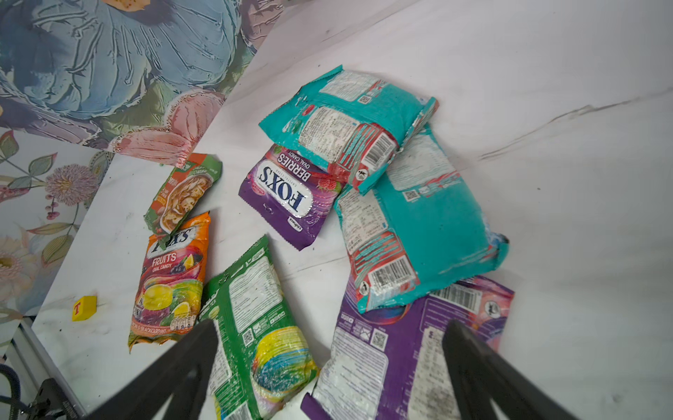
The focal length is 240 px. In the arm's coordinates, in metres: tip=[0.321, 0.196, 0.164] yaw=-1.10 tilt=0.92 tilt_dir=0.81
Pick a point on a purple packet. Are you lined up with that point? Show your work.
Purple packet: at (393, 363)
Where the gripper would land if it went straight down: (383, 314)
Error right in the picture ~ 0.006 m
Error up in the picture ~ -0.031 m
Picture right, in the arm's axes = (cos(yaw), sin(yaw)) = (cos(-1.10), sin(-1.10)) = (0.454, -0.891)
Picture up, in the arm's axes = (-sin(yaw), cos(yaw)) = (0.891, 0.454)
Move = error right * picture right + error up * picture up = 0.006 * (0.454, -0.891) + (-0.031) * (0.891, 0.454) = (-0.025, -0.019) m
Goal = tip + move = (0.321, 0.196) + (-0.025, -0.019) = (0.296, 0.177) m
Length of the move = sqrt((-0.025)**2 + (-0.019)**2) = 0.031 m
Lined up (within 0.02 m)? 0.031 >= 0.02, so no
